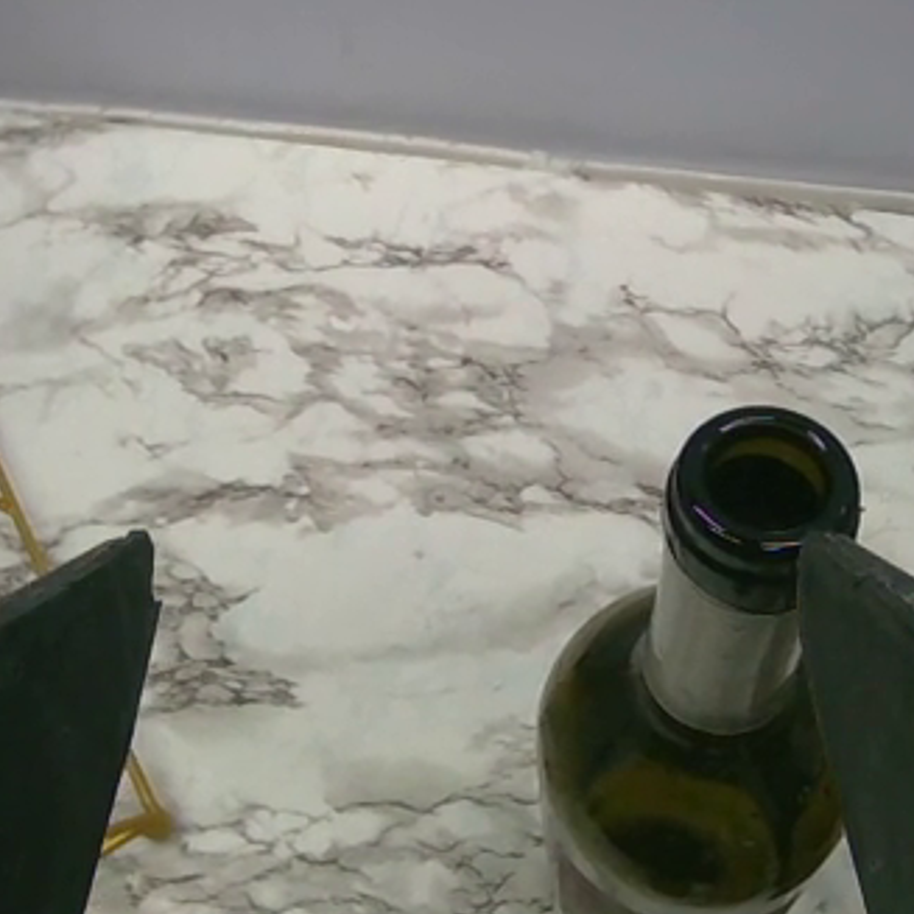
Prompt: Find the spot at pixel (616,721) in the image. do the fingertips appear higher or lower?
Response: higher

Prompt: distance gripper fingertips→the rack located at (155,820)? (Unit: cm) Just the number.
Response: 33.0

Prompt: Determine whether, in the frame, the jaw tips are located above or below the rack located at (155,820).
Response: above

